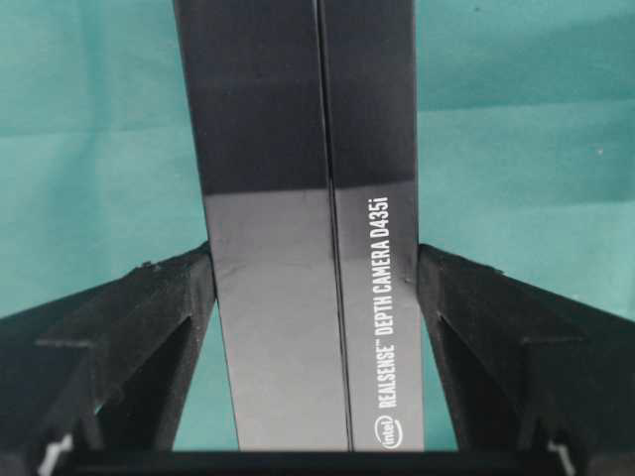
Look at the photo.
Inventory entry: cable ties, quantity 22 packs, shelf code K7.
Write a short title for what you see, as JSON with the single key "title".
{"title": "RealSense Camera Box Between Black Gripper Fingers"}
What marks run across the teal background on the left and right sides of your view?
Straight, crease-like lines
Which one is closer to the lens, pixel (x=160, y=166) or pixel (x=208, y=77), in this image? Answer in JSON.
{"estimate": "pixel (x=208, y=77)"}
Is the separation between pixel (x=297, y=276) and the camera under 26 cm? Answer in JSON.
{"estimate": true}
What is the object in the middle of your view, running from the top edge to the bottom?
It is a black and grey box labelled for an Intel RealSense D435i depth camera.
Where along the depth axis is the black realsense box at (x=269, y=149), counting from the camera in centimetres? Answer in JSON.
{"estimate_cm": 14.4}
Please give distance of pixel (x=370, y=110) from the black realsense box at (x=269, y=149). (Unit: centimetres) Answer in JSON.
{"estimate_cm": 2.4}
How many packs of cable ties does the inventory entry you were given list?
The entry lists 22 packs of cable ties.
